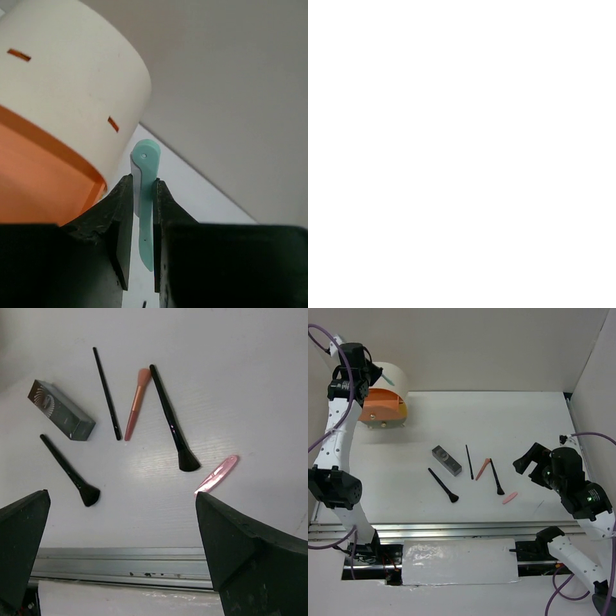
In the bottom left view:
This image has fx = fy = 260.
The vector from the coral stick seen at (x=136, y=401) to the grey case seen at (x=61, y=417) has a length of 14.0 centimeters.
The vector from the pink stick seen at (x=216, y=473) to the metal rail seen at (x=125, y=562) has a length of 22.2 centimeters.
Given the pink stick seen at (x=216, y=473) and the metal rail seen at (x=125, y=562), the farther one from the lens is the metal rail.
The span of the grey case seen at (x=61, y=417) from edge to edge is 5.1 centimeters.
